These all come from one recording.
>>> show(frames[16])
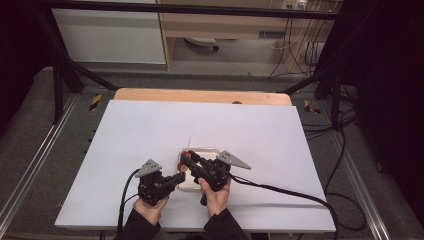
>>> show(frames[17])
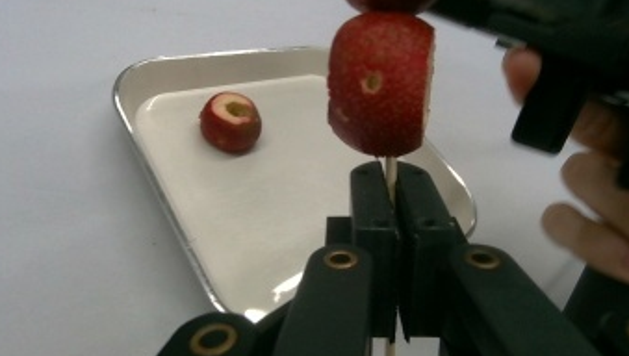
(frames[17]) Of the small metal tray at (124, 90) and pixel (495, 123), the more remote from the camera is pixel (495, 123).
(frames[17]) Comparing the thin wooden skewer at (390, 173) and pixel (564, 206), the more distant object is pixel (564, 206).
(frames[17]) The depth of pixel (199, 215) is 176 millimeters.
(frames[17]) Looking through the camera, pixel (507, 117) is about 329 millimeters away.
